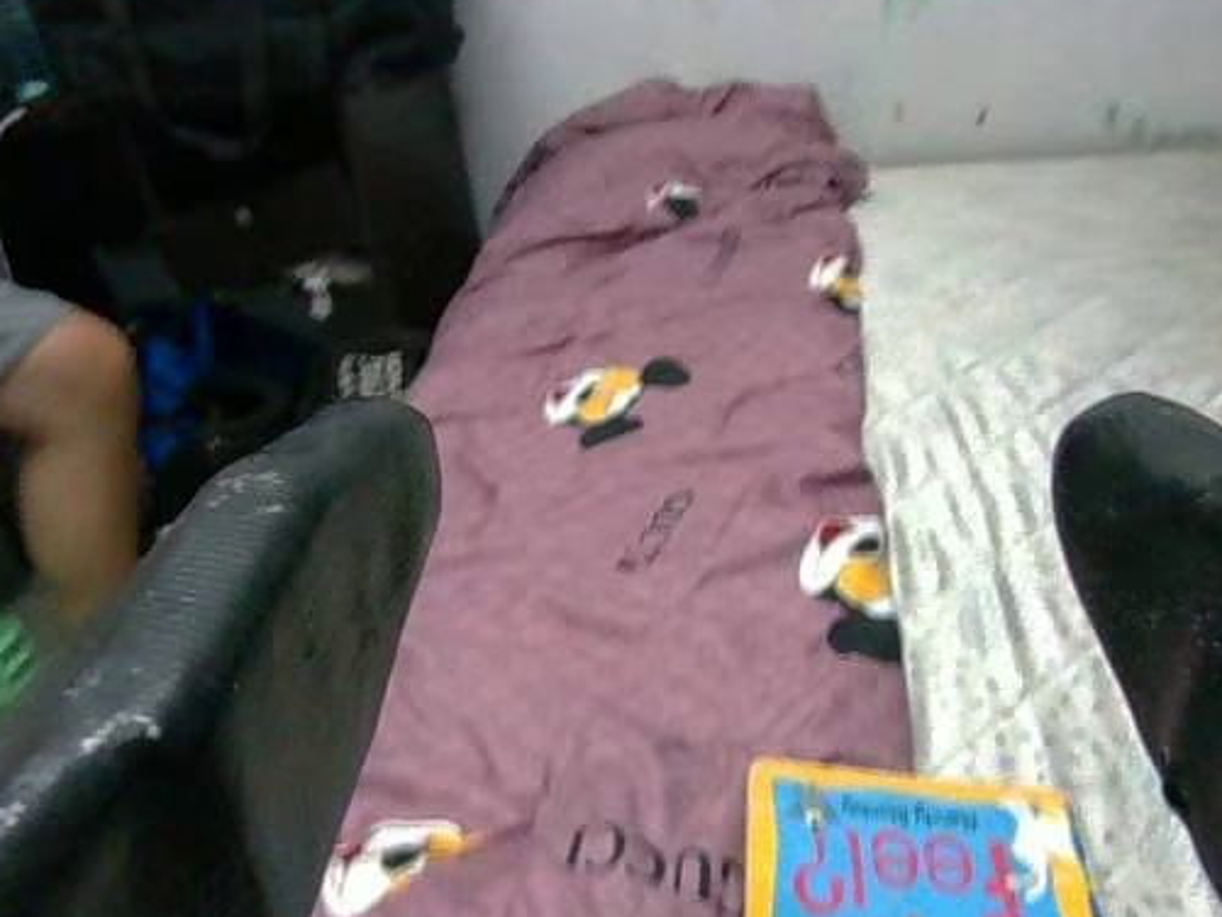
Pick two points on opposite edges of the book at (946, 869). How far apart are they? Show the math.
Real size: about 15.4 cm
Endpoints: (745, 869), (1084, 869)
Apparent size = 1084 - 745 = 339 px
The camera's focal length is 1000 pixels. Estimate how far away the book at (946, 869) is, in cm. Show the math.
Distance from the camera = focal length * real size / apparent size = 1000 * 15.4 / 339 = 45.4 cm
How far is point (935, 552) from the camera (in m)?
0.672
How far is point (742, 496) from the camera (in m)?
0.717
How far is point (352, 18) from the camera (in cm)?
105.8
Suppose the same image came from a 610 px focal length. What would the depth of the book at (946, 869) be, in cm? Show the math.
Distance from the camera = focal length * real size / apparent size = 610 * 15.4 / 339 = 27.7 cm
